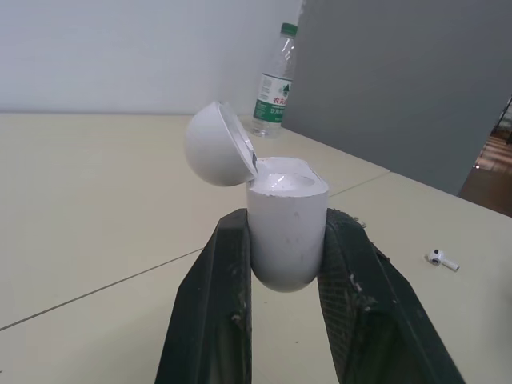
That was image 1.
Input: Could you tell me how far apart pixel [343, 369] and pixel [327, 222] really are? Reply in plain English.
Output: In the real scene, pixel [343, 369] and pixel [327, 222] are separated by 3.3 centimetres, point to point.
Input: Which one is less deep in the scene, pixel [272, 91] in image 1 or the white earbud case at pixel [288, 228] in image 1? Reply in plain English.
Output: Of pixel [272, 91] in image 1 and the white earbud case at pixel [288, 228] in image 1, nearest the camera position is the white earbud case at pixel [288, 228] in image 1.
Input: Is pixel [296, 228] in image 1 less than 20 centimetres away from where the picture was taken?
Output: Yes.
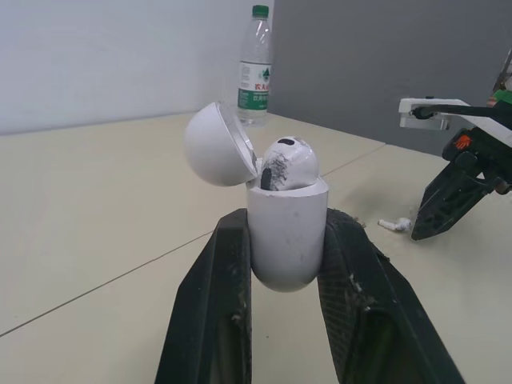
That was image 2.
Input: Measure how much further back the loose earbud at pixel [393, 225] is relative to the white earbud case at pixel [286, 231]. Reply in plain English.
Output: Behind the white earbud case at pixel [286, 231], at a greater camera distance, sits the loose earbud at pixel [393, 225], by 25.6 centimetres.
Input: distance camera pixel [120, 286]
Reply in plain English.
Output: Pixel [120, 286] sits 22.3 centimetres from the camera.
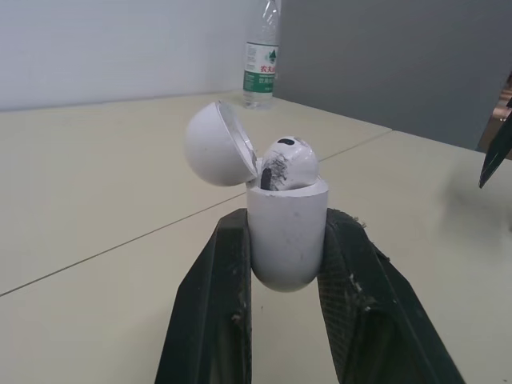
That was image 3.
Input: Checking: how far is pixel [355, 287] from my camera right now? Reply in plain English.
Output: From the viewpoint of this photo, pixel [355, 287] is 6.3 centimetres away.
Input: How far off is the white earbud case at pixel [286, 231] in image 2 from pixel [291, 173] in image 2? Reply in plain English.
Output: In the real scene, pixel [291, 173] in image 2 and the white earbud case at pixel [286, 231] in image 2 are separated by 1.4 centimetres, point to point.
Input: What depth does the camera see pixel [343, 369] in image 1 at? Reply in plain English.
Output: The camera depth at pixel [343, 369] in image 1 is 6.8 centimetres.
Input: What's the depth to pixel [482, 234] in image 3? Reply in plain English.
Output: From the lens, pixel [482, 234] in image 3 is about 31.7 centimetres away.
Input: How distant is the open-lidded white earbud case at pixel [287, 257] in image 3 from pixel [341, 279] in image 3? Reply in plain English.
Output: The 3D distance between pixel [341, 279] in image 3 and the open-lidded white earbud case at pixel [287, 257] in image 3 comes to 1.4 centimetres.
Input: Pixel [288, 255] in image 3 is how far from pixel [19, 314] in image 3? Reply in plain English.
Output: The straight-line distance between pixel [19, 314] in image 3 and pixel [288, 255] in image 3 is 18.5 centimetres.
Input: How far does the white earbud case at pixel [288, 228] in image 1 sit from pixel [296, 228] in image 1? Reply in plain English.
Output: The actual distance between pixel [296, 228] in image 1 and the white earbud case at pixel [288, 228] in image 1 is close to 0.2 centimetres.
